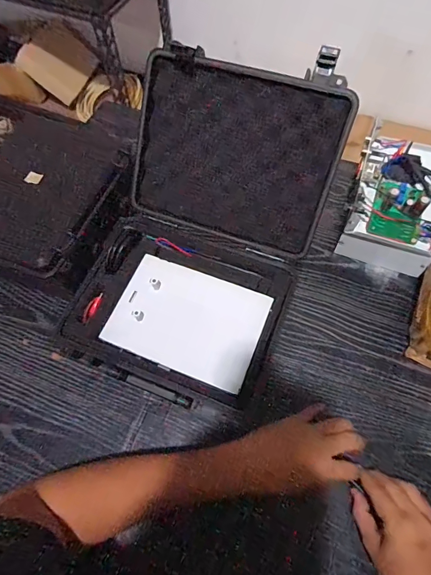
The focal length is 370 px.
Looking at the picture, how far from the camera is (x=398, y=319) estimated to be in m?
0.581

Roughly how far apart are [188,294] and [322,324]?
0.227 metres

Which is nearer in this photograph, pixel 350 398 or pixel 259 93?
pixel 259 93

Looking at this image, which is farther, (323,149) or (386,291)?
(386,291)

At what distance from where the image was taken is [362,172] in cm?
58.5

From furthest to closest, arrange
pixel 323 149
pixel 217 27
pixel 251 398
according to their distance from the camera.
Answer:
pixel 217 27 > pixel 251 398 > pixel 323 149

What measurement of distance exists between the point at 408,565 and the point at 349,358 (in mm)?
256

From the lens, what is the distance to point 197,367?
0.480 metres

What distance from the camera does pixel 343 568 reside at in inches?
17.24

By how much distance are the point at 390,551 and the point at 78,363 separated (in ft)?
1.521

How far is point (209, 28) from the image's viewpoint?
4.034 ft

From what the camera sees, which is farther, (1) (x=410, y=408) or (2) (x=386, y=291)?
(2) (x=386, y=291)

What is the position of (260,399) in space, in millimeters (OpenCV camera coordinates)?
(63, 159, 516)

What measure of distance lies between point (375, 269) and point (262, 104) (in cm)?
32.6

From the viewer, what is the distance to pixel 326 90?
1.432 ft

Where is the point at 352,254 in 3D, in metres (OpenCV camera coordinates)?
(0.232, -0.056, 0.620)

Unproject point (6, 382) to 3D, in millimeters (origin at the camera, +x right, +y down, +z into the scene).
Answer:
(-319, 144, 556)

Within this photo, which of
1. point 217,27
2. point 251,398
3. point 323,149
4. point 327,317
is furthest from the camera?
point 217,27

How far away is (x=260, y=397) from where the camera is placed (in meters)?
0.519

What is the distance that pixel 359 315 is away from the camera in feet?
1.951

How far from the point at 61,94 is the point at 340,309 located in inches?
49.06

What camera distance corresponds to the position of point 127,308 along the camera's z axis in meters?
0.519

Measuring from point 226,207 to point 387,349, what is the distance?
12.89 inches
